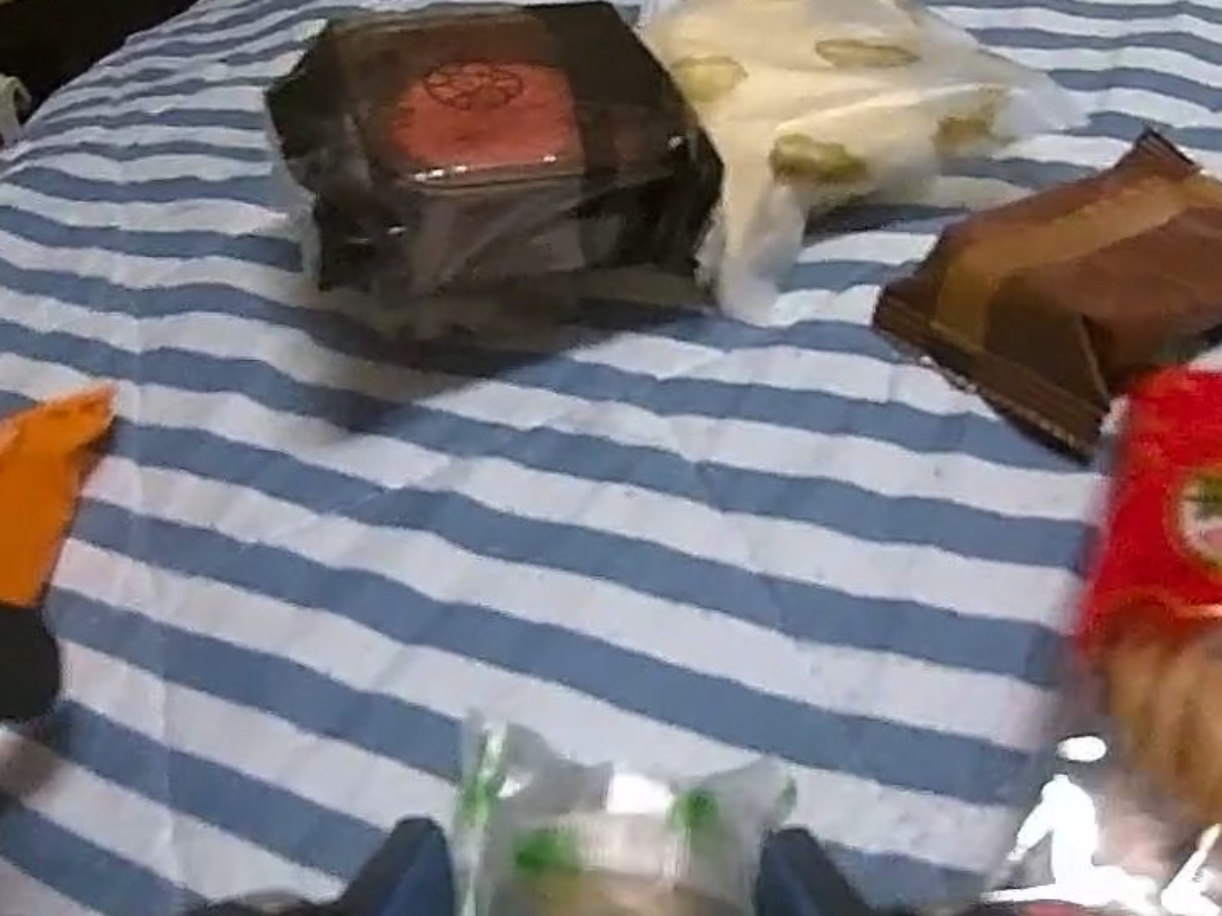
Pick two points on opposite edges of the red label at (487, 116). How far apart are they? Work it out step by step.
Physical span ~ 3.6 cm
Edges: (392, 116), (579, 116)
Span in the image = 579 - 392 = 187 px
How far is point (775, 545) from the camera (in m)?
0.205
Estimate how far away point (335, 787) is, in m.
0.188
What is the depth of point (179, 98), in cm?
37.1
